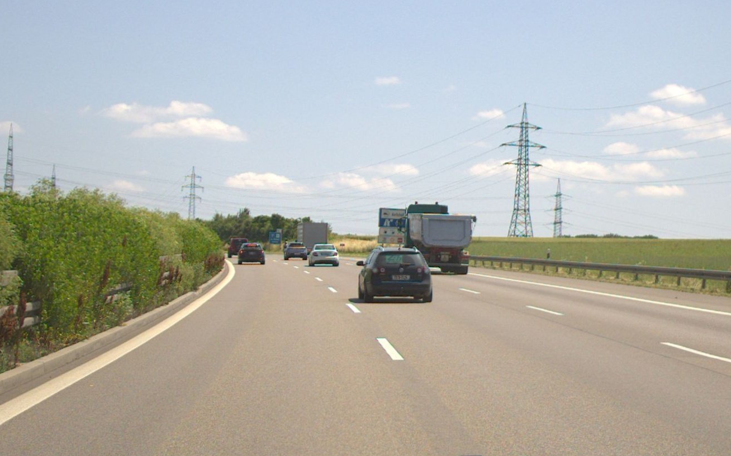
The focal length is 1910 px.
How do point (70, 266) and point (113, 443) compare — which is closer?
point (113, 443)

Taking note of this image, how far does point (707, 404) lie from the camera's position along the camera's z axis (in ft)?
59.1

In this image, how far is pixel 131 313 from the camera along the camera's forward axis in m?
32.6

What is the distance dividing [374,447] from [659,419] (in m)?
3.36

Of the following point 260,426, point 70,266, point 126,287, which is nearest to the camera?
point 260,426

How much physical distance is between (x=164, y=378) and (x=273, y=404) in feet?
12.2

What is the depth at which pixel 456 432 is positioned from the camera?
15254 millimetres

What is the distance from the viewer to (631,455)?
44.6ft

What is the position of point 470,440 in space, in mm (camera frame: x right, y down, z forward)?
(810, 1628, 14724)

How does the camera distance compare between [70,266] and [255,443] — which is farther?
[70,266]

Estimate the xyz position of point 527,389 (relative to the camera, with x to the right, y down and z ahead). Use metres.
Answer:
(1.68, 1.66, 19.76)

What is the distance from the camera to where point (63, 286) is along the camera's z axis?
2566 cm

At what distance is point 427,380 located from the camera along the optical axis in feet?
69.6

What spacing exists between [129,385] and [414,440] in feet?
20.4

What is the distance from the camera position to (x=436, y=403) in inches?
708

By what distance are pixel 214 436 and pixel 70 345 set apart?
10698 millimetres

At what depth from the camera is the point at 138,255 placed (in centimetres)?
3349

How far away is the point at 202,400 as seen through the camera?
18341 millimetres

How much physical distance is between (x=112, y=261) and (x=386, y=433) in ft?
47.9

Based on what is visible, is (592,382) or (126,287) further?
(126,287)

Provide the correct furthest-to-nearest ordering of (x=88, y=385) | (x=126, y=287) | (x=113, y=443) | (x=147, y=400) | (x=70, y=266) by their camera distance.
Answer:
(x=126, y=287)
(x=70, y=266)
(x=88, y=385)
(x=147, y=400)
(x=113, y=443)

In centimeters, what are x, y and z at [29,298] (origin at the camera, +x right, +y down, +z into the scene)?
(-398, 84, 2274)

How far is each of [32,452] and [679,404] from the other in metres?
6.56
